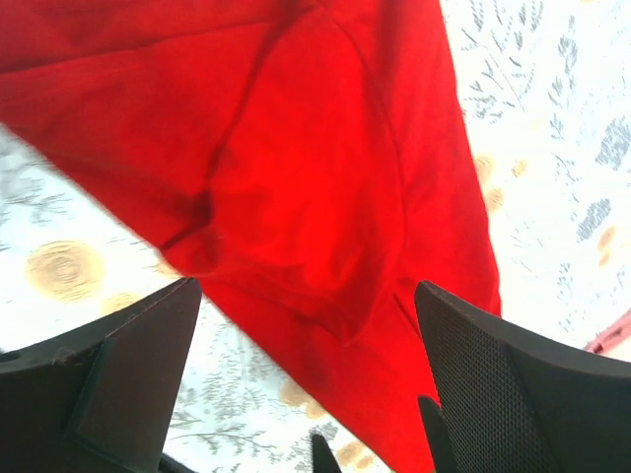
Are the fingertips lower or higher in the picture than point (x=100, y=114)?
Lower
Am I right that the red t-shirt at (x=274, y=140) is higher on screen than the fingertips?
Yes
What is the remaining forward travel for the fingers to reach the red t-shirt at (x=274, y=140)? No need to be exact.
0.10 metres
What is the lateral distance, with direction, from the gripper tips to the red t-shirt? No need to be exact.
Left: 0.02 metres
